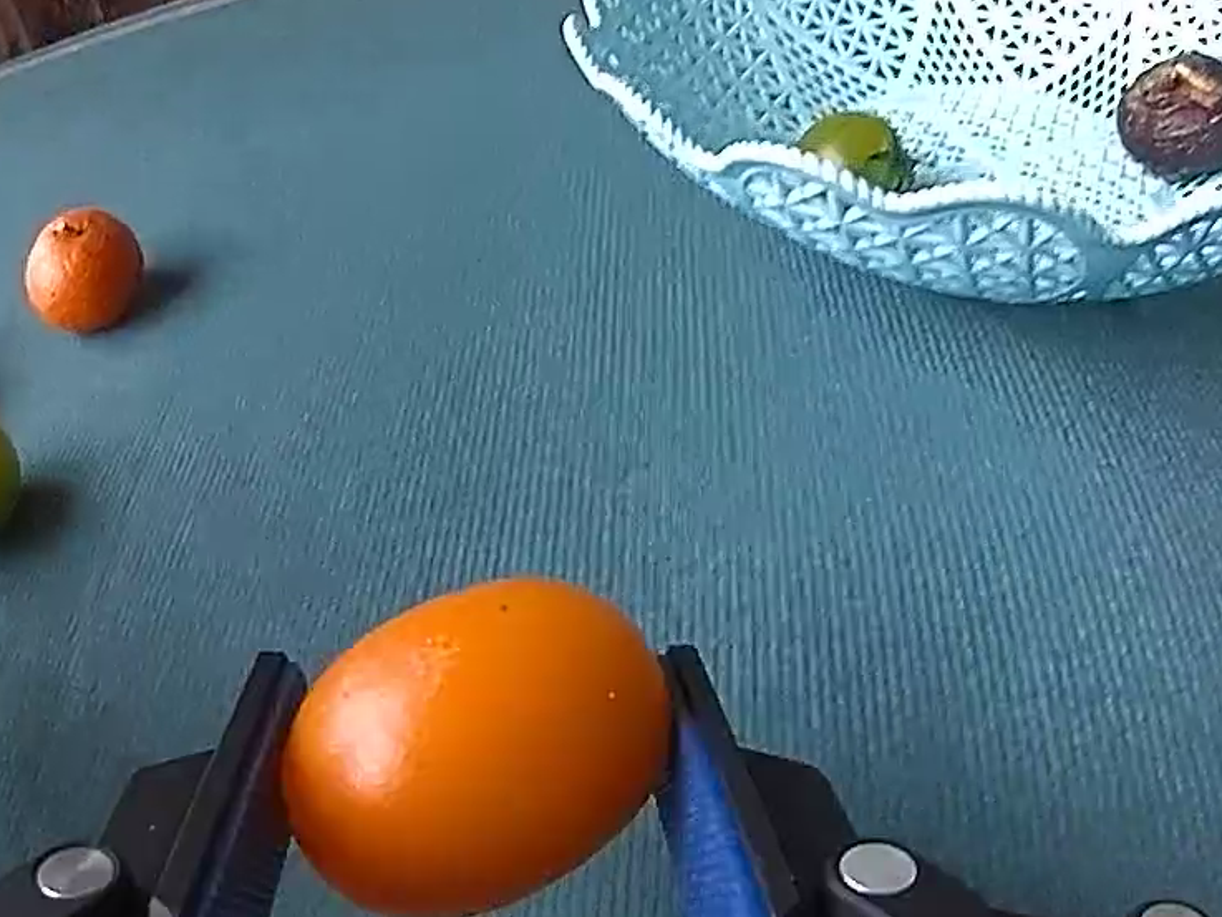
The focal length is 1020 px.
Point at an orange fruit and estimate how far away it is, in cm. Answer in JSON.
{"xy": [489, 732], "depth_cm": 9.5}
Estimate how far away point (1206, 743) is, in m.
0.131
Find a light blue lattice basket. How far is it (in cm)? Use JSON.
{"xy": [987, 14], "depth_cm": 28.3}
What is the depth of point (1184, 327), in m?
0.194
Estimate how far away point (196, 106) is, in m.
0.424
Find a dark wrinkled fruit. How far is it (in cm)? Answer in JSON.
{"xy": [1191, 118], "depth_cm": 20.6}
